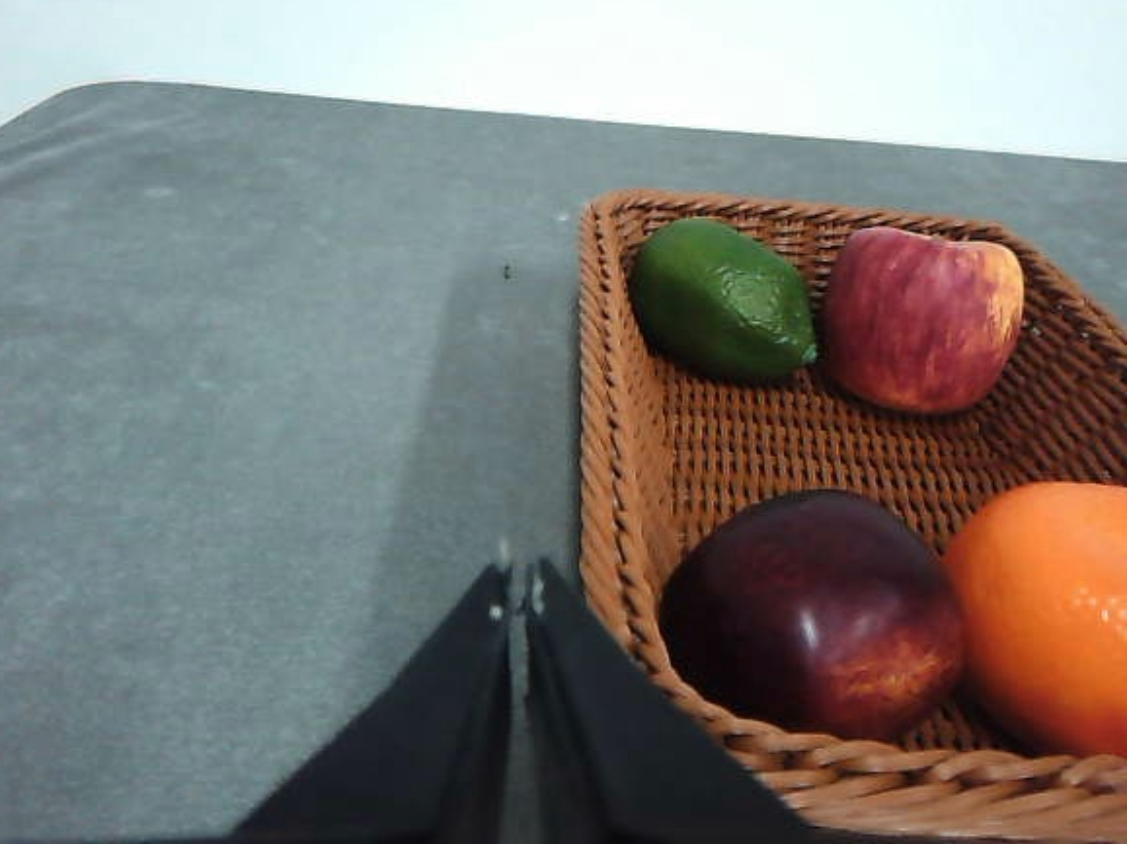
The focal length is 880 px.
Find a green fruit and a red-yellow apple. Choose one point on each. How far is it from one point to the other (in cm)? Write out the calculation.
Green fruit: at (722, 306), depth ≈ 34.6 cm
Red-yellow apple: at (921, 316), depth ≈ 32.3 cm
Difference across the image ≈ 6.7 cm
Depth difference = 34.6 - 32.3 = 2.3 cm
Total distance = sqrt(difference across the image^2 + depth difference^2) = sqrt(6.7^2 + 2.3^2) = 7.1 cm
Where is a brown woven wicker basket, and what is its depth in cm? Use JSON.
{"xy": [683, 449], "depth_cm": 33.2}
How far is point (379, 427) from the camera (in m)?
0.348
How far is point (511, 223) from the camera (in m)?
0.528
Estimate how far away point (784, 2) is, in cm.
65.9
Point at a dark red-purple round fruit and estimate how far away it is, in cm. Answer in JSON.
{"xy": [812, 618], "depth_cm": 19.4}
